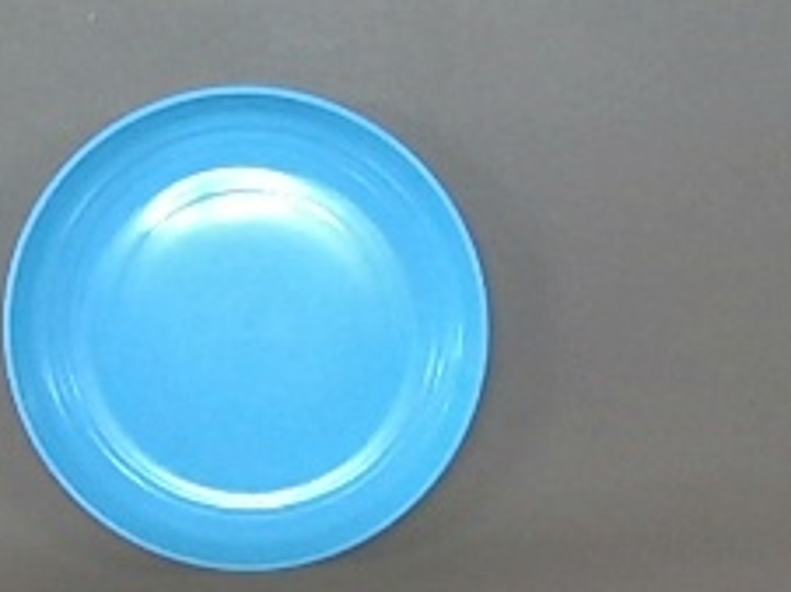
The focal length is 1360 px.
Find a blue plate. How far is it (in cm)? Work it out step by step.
Position in the image: (246, 327)
Edges: (245, 89), (245, 569)
Size in pixels = 569 − 89 = 480 px
True size ≈ 19.6 cm
Depth = focal length × true size ÷ size in pixels = 1360 × 19.6 ÷ 480 = 55.5 cm
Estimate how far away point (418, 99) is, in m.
0.566
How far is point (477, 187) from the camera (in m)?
0.571
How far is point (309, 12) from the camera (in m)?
0.560
